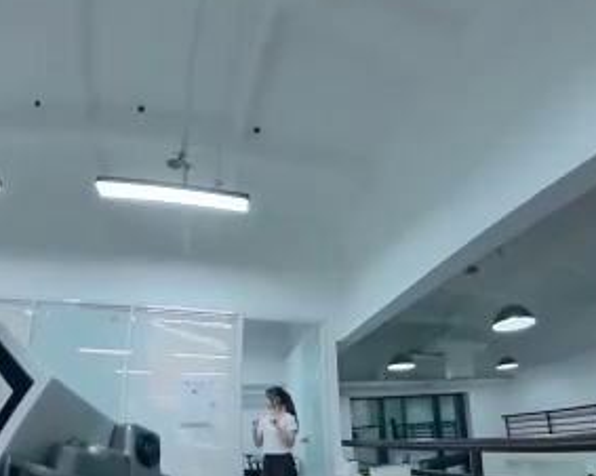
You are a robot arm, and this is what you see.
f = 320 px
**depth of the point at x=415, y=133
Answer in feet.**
About 8.8 feet.

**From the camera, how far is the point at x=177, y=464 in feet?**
About 8.4 feet.

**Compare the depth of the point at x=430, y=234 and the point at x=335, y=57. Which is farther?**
The point at x=335, y=57.

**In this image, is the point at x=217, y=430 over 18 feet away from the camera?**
No.

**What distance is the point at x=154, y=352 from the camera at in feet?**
About 10.2 feet.

